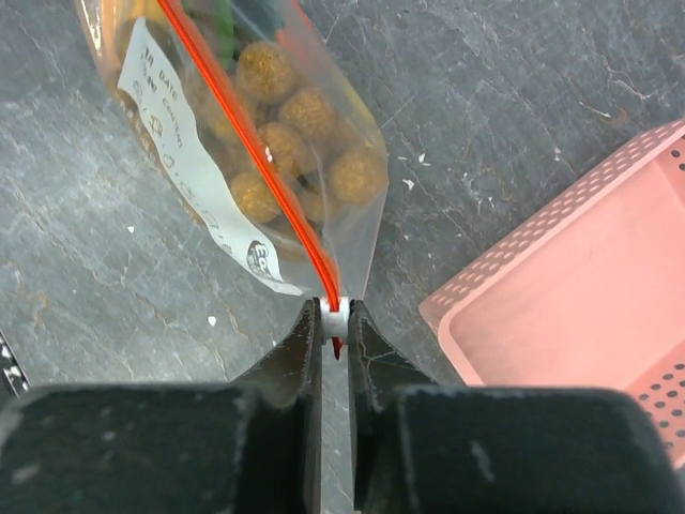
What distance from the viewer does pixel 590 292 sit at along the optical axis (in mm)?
387

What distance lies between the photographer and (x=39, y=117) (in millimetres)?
321

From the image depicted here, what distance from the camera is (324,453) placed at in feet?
1.19

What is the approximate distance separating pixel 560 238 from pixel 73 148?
420 millimetres

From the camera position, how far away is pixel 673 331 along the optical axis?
39.9 cm

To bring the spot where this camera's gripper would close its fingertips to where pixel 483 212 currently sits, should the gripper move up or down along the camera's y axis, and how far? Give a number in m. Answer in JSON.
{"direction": "up", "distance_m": 0.058}

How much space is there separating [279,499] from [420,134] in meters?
0.34

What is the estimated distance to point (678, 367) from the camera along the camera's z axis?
0.38 metres

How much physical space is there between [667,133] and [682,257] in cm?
13.9

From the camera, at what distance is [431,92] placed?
0.36 metres

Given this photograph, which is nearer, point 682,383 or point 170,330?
point 170,330

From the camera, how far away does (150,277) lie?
1.105ft

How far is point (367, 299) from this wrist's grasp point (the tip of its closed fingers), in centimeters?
21.3

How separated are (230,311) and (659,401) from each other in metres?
0.38

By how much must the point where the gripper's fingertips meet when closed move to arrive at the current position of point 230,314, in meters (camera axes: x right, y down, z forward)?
(-0.091, 0.030, 0.197)

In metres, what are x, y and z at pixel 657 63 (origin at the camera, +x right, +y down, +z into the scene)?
(0.296, -0.182, 0.388)

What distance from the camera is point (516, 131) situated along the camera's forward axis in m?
0.37

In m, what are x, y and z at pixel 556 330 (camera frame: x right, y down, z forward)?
(0.198, 0.067, 0.384)

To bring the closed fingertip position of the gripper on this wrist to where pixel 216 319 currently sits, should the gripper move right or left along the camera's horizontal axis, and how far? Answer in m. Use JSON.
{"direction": "left", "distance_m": 0.102}

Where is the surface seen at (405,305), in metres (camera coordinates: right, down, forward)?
(0.055, 0.041, 0.366)

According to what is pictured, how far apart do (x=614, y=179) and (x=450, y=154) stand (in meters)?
0.13

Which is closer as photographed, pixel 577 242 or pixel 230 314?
pixel 230 314

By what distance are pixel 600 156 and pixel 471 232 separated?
145 millimetres

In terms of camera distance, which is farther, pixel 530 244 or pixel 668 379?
pixel 668 379

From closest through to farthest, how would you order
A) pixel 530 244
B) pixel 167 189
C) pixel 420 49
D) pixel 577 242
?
pixel 530 244 → pixel 167 189 → pixel 420 49 → pixel 577 242

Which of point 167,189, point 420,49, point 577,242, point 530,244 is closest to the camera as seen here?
point 530,244

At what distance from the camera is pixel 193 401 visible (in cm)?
3.4
